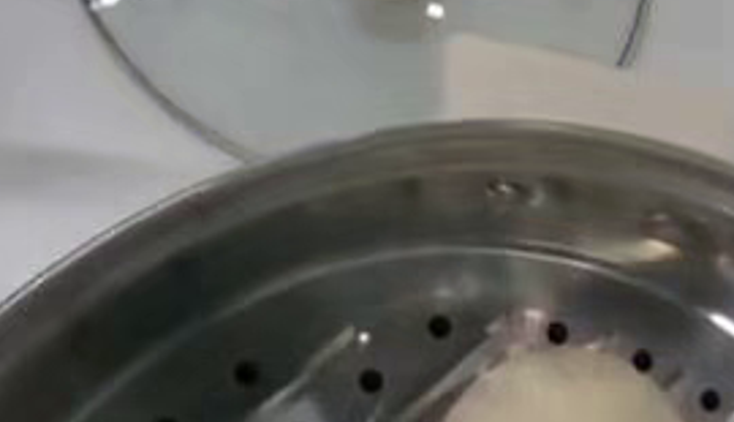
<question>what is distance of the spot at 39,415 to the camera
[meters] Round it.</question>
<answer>I'd estimate 0.23 meters.</answer>
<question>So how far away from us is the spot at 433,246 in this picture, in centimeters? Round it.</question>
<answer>Estimated at 26 centimeters.</answer>
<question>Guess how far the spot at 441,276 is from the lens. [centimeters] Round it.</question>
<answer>I'd say 26 centimeters.</answer>
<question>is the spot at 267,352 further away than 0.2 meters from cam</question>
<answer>yes</answer>
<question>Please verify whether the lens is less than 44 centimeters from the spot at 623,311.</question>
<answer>yes</answer>
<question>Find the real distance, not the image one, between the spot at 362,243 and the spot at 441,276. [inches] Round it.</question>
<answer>About 1 inch, straight-line.</answer>
